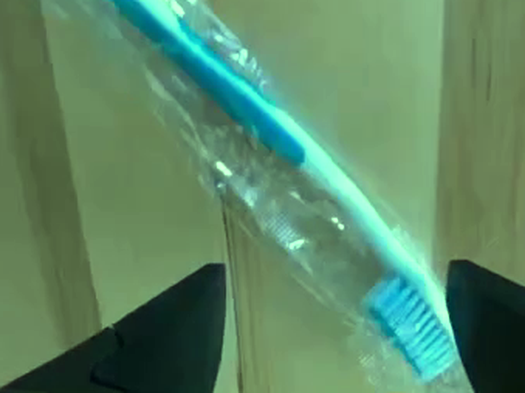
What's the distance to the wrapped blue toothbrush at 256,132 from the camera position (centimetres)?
10.4 cm
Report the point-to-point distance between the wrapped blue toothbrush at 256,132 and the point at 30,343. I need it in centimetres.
7.7 cm
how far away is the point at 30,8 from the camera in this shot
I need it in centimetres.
10.2 cm
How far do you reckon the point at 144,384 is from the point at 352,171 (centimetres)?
6.2 cm
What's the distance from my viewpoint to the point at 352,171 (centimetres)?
10.6 cm
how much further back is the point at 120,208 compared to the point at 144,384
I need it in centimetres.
5.0 cm
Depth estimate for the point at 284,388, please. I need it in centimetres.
12.4 cm
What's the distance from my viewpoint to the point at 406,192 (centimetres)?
10.7 cm
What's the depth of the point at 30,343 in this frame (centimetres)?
12.6 cm
